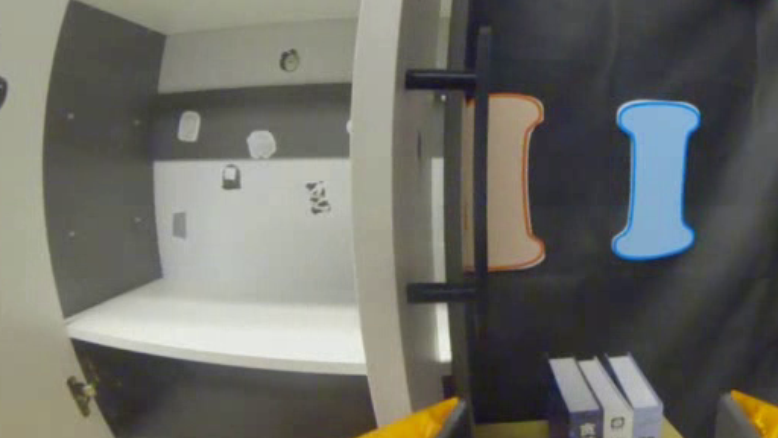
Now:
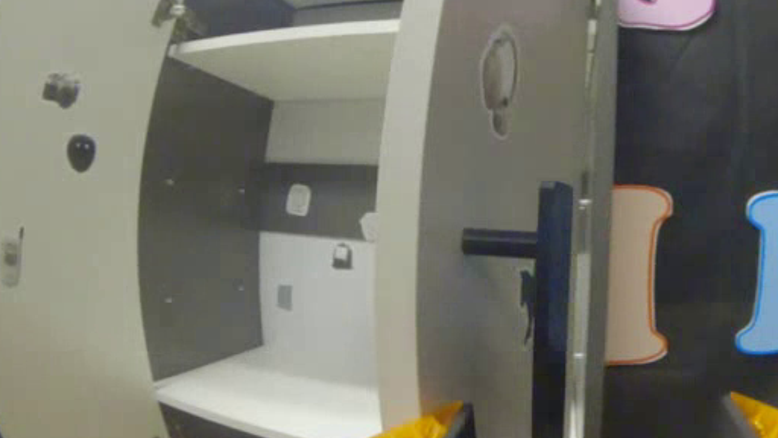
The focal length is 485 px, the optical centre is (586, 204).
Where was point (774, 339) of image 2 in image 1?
[650, 245]
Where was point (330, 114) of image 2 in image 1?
[219, 43]
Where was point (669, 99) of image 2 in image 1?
[541, 15]
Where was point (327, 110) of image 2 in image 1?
[216, 39]
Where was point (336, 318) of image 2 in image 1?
[229, 241]
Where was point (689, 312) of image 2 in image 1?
[562, 215]
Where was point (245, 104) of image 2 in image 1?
[140, 38]
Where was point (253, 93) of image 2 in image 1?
[147, 28]
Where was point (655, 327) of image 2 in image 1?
[532, 232]
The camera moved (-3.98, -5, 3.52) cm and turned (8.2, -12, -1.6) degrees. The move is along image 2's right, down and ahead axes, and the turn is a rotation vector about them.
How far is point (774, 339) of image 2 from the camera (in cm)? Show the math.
Same point in image 1: (650, 245)
Lens distortion: too large to triangulate
Depth ≈ 75.2 cm
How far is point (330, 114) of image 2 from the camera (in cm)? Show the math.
Same point in image 1: (219, 43)
Lens distortion: too large to triangulate
Depth ≈ 63.5 cm
